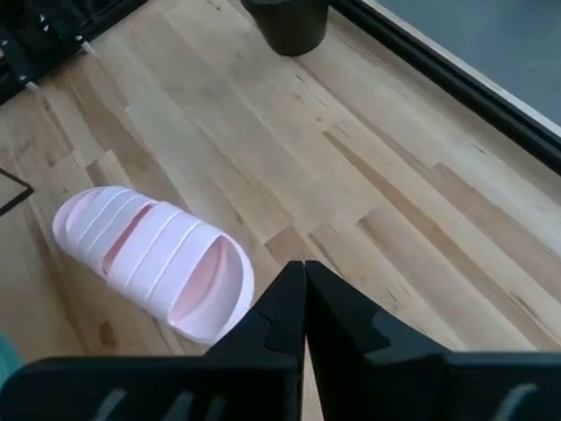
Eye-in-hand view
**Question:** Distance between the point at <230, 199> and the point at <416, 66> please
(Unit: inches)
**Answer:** 11.1 inches

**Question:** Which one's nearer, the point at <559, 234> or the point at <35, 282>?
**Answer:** the point at <559, 234>

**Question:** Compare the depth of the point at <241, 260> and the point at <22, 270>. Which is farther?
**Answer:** the point at <22, 270>

